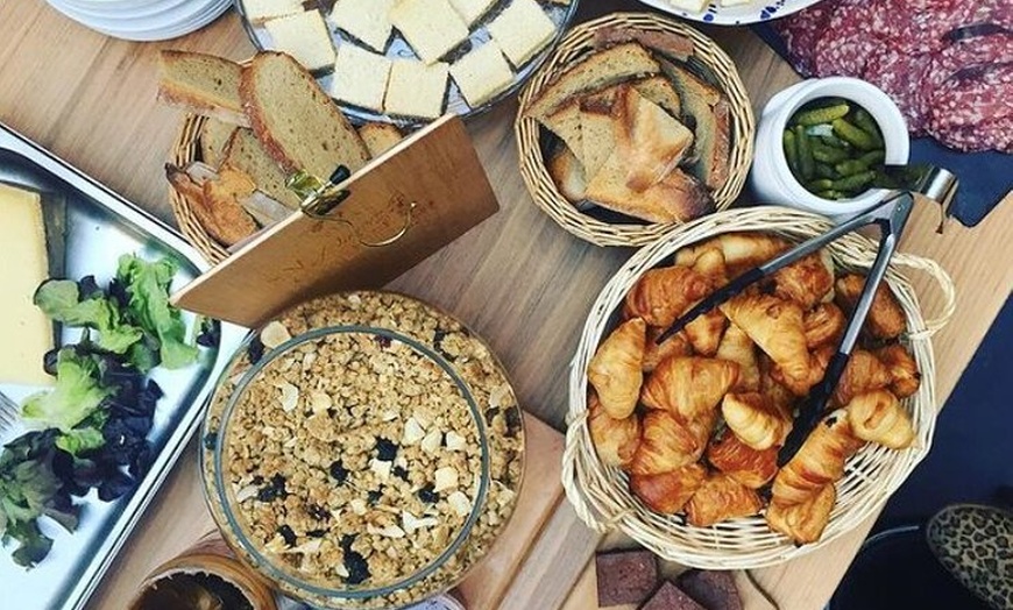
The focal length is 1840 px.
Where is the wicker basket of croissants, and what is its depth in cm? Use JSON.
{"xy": [748, 392], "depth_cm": 146.8}
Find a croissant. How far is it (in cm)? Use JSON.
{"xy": [736, 250], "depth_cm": 149.4}
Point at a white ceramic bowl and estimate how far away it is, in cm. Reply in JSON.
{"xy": [777, 164], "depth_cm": 150.0}
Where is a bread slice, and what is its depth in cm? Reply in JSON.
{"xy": [594, 76], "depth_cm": 154.4}
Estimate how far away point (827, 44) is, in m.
1.713
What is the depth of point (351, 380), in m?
1.458
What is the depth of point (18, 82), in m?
1.617
